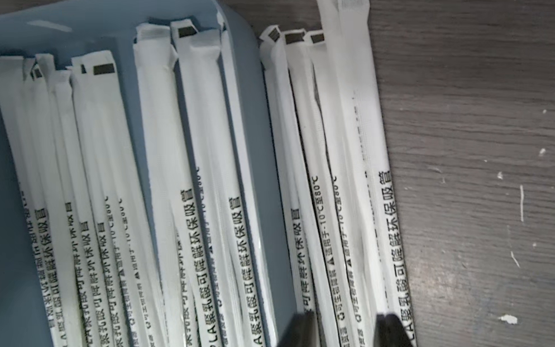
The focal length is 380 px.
From where the picture was taken, the spot at pixel (23, 31) is about 8 inches away.
The depth of the spot at pixel (51, 210) is 11 inches.
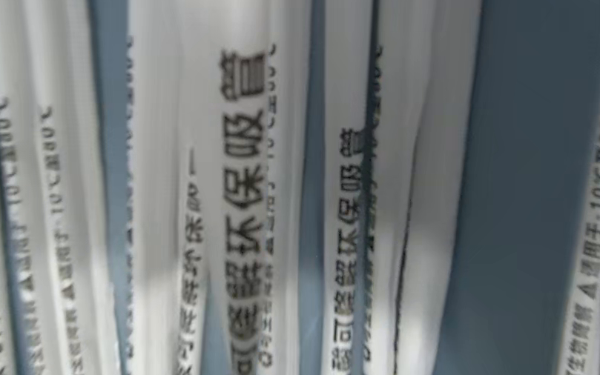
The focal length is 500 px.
From where the picture was taken, the spot at pixel (156, 43) is about 4 inches away.
The depth of the spot at pixel (308, 362) is 5 inches.
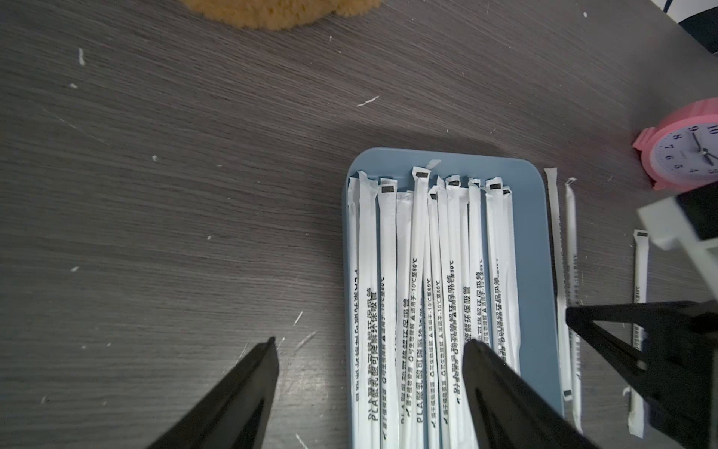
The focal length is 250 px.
From where the picture was taken, the spot at pixel (146, 23) is about 7 inches away.
The depth of the spot at pixel (366, 252) is 8 inches.
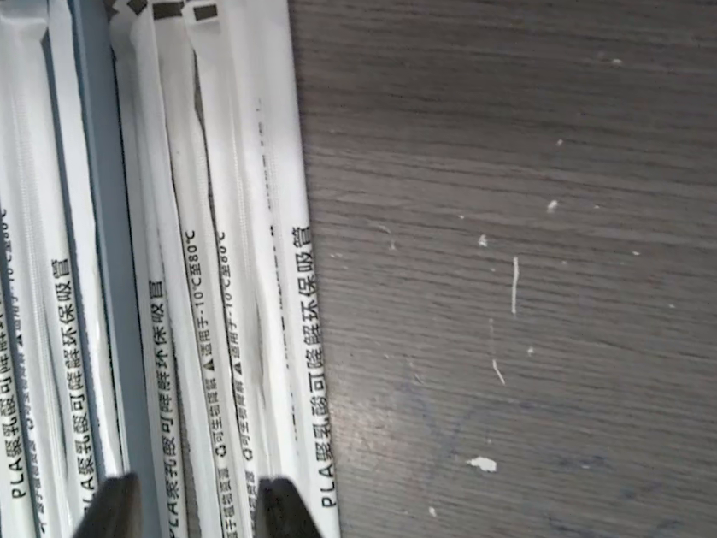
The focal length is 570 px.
From where the picture was taken, the spot at pixel (33, 244) is about 7 inches away.
The depth of the spot at pixel (265, 164) is 7 inches.
